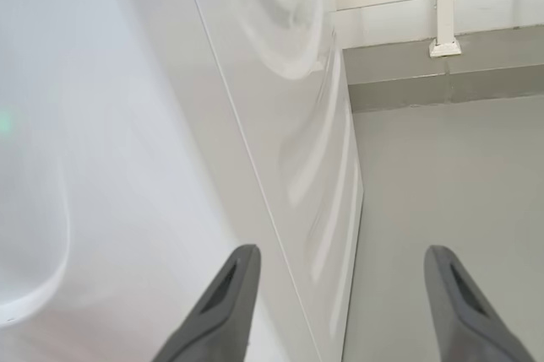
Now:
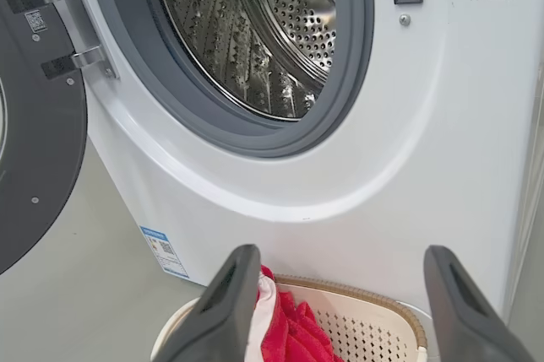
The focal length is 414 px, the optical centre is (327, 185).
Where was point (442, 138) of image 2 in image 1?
[94, 187]
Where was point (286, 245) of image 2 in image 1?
[15, 353]
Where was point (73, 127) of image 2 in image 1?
out of view
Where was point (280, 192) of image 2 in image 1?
out of view
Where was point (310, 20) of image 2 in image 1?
hidden
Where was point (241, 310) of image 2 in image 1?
on the gripper
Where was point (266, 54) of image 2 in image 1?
out of view
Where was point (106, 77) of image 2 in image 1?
out of view
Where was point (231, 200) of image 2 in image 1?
out of view
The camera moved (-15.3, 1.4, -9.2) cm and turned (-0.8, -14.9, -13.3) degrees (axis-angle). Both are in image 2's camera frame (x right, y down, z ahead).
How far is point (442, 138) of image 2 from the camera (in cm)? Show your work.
Same point in image 1: (94, 187)
Lens distortion: small
Without the rotation = (94, 187) rotated by (0.8, 14.9, 13.3) degrees = (225, 145)
Parallax in x = 225 - 442 = -217 px
Pixels from centre = 225 - 327 = -102 px
Depth = (focal length · move right - pixels from centre · move ahead) / parallax = (414 · (-15.3) - (-102) · (-9.2)) / (-217) = (-6334.2 - 938.4) / (-217) = -7272.6 / (-217) = 33.5 cm
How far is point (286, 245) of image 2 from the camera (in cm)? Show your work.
Same point in image 1: (15, 353)
Lens distortion: too large to triangulate
Depth ≈ 51.8 cm
